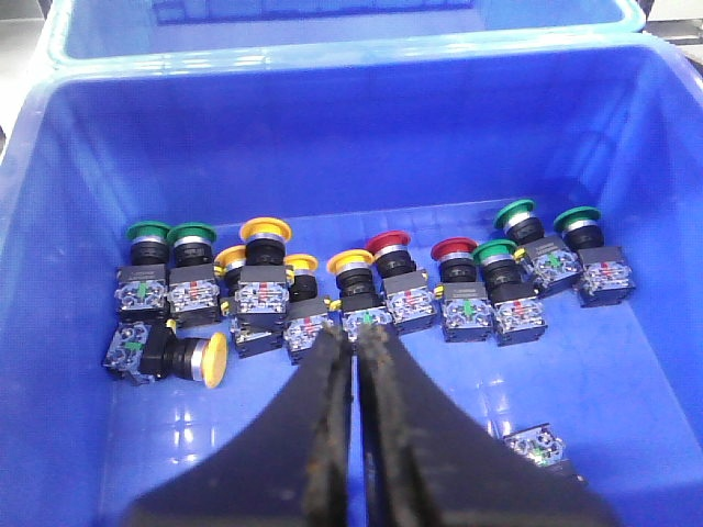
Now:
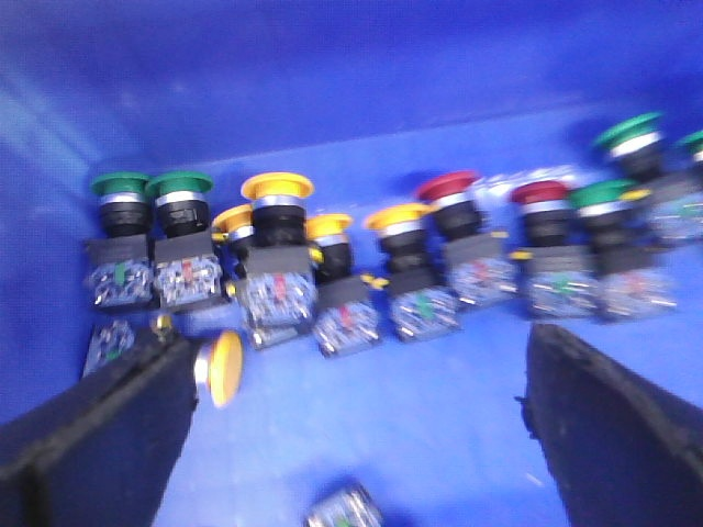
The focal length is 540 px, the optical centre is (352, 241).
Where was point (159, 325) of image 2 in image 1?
[168, 326]
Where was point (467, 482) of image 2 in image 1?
hidden
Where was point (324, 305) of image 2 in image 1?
[294, 317]
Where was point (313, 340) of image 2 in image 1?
[283, 349]
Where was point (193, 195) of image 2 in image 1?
[202, 240]
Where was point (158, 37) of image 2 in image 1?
[198, 123]
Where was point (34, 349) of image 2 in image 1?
[81, 321]
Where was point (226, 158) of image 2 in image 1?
[228, 222]
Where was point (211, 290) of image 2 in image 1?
[209, 304]
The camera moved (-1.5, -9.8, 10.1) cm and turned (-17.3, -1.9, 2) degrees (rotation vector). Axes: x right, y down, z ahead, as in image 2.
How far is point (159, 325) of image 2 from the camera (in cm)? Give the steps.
Same point in image 1: (168, 326)
Lens distortion: small
Without the rotation = (168, 326) rotated by (17.3, 1.9, -2) degrees = (189, 168)
Disparity in y = 168 − 325 = -157 px
Pixels from centre = 168 − 241 = -73 px
Depth = (focal length × move down − pixels from centre × move ahead) / disparity = (540 × (-9.8) − (-73) × 10.1) / (-157) = (-5292 − (-737.3)) / (-157) = -4554.7 / (-157) = 29.0 cm
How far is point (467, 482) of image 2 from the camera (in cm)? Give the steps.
Same point in image 1: hidden, so can't triangulate
Depth by eye ≈ 28.8 cm
